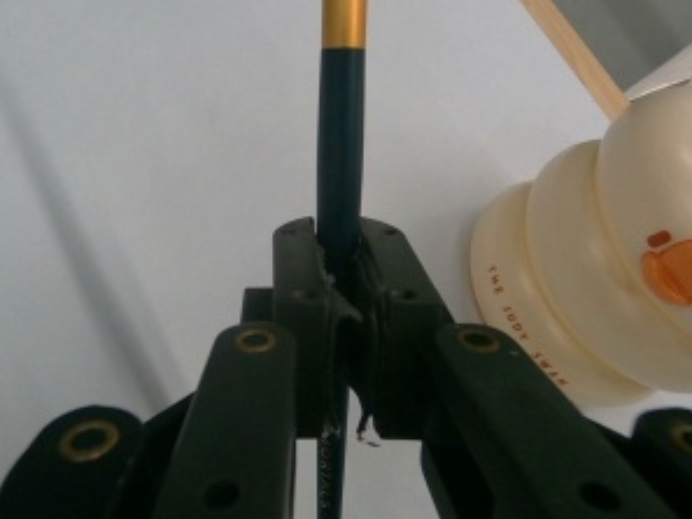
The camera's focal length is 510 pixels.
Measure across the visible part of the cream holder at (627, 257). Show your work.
Real size: about 10.9 cm
Opposite edges: (626, 112), (626, 401)
Size in the image = 401 - 112 = 289 px
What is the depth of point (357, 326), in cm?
8.5
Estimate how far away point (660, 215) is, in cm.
14.8
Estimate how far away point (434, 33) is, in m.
0.304
